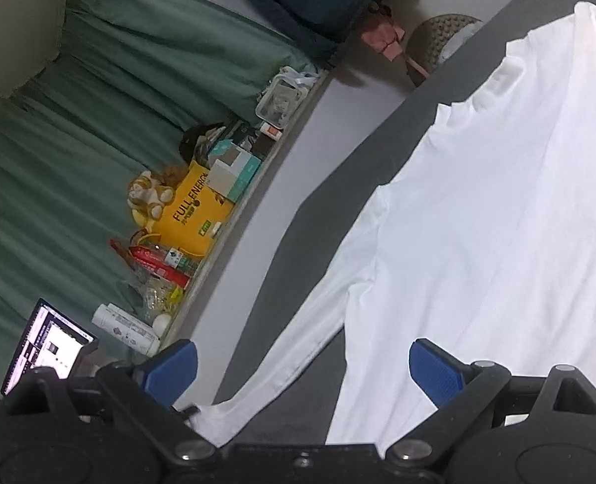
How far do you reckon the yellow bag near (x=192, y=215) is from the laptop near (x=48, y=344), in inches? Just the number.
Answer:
28.9
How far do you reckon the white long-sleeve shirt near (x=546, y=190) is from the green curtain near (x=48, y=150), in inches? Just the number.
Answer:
65.5
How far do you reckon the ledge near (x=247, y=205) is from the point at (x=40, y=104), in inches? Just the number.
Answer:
49.3
